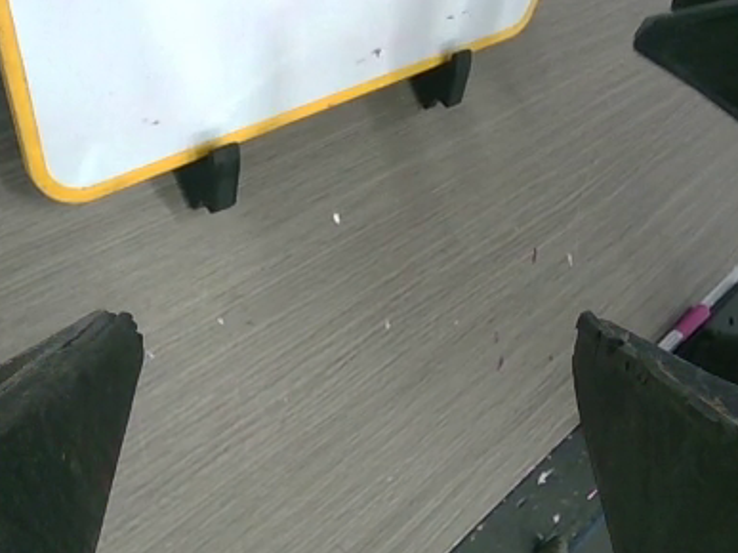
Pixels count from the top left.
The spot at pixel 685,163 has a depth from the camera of 586 millimetres.
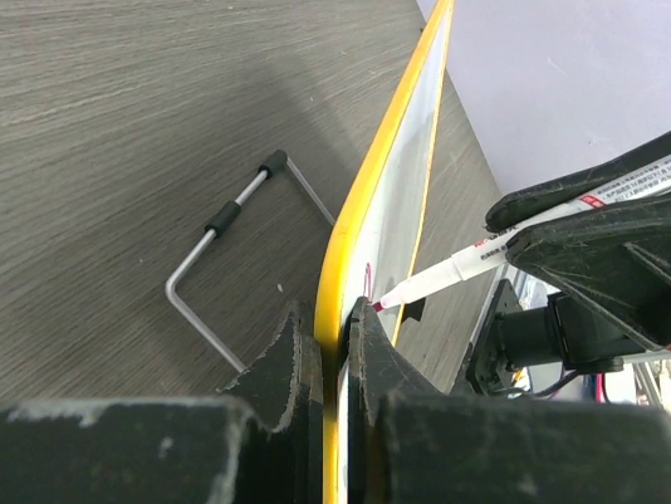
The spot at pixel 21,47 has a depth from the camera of 226 millimetres.
